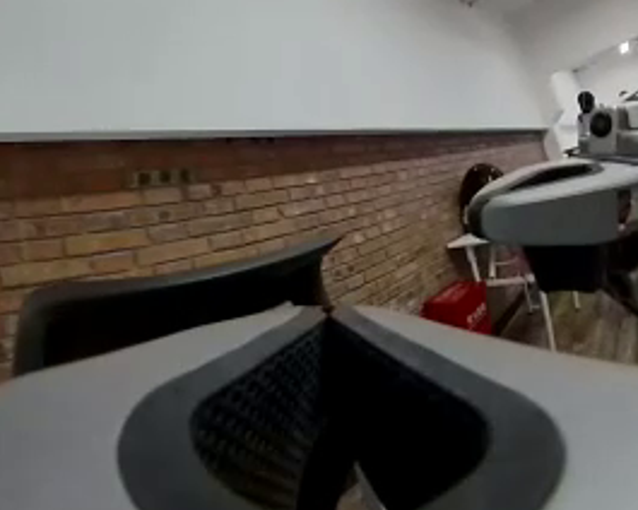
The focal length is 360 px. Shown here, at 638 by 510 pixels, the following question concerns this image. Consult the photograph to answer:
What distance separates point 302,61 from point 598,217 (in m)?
1.558

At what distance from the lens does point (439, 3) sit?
2.502 meters

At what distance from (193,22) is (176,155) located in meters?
0.499

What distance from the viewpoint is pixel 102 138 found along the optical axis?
0.942 m

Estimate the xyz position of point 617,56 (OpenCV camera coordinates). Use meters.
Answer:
(4.341, -2.468, 3.715)

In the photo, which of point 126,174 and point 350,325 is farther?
point 126,174

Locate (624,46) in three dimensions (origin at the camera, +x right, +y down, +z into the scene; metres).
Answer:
(4.306, -2.500, 3.497)

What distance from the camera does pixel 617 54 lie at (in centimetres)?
370.1

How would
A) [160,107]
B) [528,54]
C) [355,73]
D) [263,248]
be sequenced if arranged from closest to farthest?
[160,107], [263,248], [355,73], [528,54]

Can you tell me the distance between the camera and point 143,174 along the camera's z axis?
1.097 m

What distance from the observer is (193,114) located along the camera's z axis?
1115 millimetres

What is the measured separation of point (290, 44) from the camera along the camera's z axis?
139.5cm

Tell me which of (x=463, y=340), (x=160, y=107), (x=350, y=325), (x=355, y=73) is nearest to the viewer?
(x=463, y=340)

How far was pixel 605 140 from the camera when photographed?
7.33 inches

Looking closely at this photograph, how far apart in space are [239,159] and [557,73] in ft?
16.173

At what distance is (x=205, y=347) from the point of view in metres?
0.094

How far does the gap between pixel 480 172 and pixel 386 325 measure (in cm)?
249.3

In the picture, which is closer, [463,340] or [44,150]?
[463,340]

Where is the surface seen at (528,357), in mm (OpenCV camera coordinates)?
(43, 24, 74)

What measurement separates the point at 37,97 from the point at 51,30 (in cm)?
22.0

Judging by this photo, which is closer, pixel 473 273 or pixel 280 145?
pixel 280 145

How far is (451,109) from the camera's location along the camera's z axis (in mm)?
2345

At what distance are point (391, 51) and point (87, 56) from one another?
170.8cm
